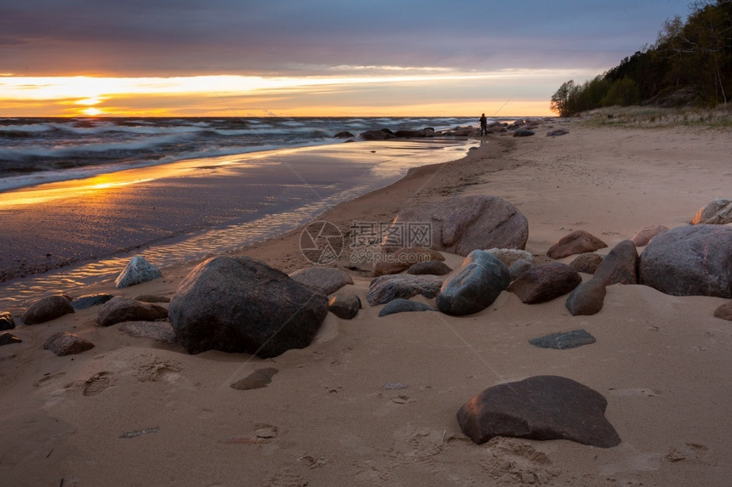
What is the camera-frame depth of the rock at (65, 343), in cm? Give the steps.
Opposite edges: (43, 345), (94, 345)
Real size across the view ≈ 34.9 cm
Size in pixels = 94 − 43 = 51 px
Focal length ≈ 520 px
Depth = focal length × real size / size in pixels = 520 × 34.9 / 51 = 355.8 cm
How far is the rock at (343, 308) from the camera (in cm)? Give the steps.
Opposite edges: (328, 306), (362, 306)
Real size across the view ≈ 25.9 cm
Size in pixels = 362 − 328 = 34 px
Depth = focal length × real size / size in pixels = 520 × 25.9 / 34 = 396.1 cm
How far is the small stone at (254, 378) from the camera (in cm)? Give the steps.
Opposite edges: (231, 384), (276, 374)
Real size across the view ≈ 27.0 cm
Size in pixels = √((276 − 231)² + (384 − 374)²) = 46 px
Depth = focal length × real size / size in pixels = 520 × 27.0 / 46 = 305.2 cm
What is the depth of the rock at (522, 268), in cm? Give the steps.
Opposite edges: (510, 278), (532, 261)
Real size across the view ≈ 23.6 cm
Size in pixels = √((532 − 510)² + (278 − 261)²) = 28 px
Depth = focal length × real size / size in pixels = 520 × 23.6 / 28 = 438.3 cm
